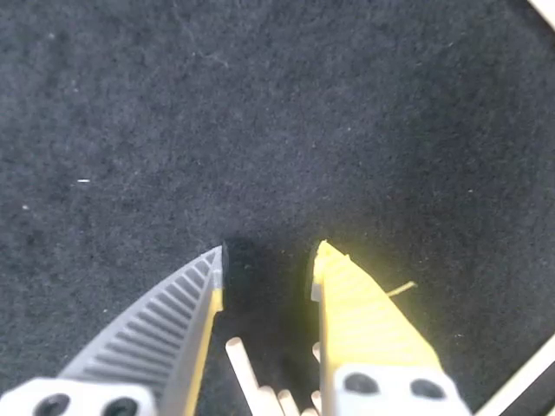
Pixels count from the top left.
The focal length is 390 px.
**Checking: how far is point (x=83, y=382) from my camera right now, in inches? Use a full sentence.**
By my estimate, point (x=83, y=382) is 2.7 in from the camera.

**Give the depth of point (x=199, y=148) relative to the camera. Answer in inches. Use a full sentence.**
The camera is separated from point (x=199, y=148) by 4.5 in.

**Give the depth of point (x=280, y=266) relative to the camera. Answer in inches. Use a full sentence.**
From the lens, point (x=280, y=266) is about 5.0 in away.

**Distance of point (x=199, y=148) relative to point (x=62, y=135), in inches? Use a full sentence.**
The distance separating point (x=62, y=135) and point (x=199, y=148) is roughly 1.5 in.

**What depth would a depth sensor at the camera report for point (x=473, y=257), in inches? Use a full sentence.**
Looking through the camera, point (x=473, y=257) is about 5.3 in away.

**What's the camera's distance to point (x=35, y=195), in inches? Use a full sentence.**
Point (x=35, y=195) has a depth from the camera of 4.5 in.

**Quick one: depth of point (x=62, y=135), in inches? Use a full sentence.**
The range from the camera to point (x=62, y=135) is 4.3 in.

